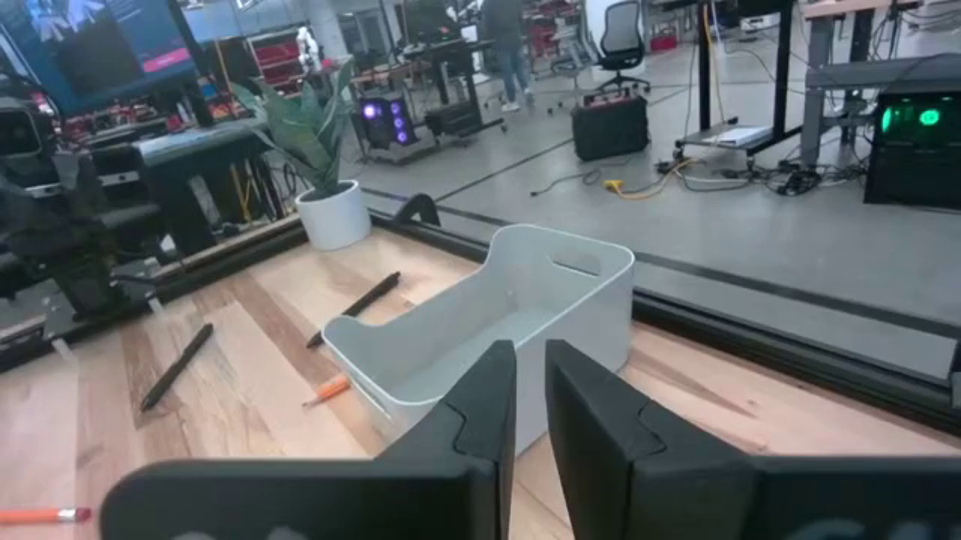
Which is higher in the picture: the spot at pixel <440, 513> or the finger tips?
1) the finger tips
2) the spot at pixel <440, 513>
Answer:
1
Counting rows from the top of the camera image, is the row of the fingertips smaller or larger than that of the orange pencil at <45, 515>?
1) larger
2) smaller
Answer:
2
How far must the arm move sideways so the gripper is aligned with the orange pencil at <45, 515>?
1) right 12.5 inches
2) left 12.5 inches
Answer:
2
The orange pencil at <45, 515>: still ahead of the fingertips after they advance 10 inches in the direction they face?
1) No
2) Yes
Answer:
1
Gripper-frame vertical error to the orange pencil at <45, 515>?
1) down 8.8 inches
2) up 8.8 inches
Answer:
1
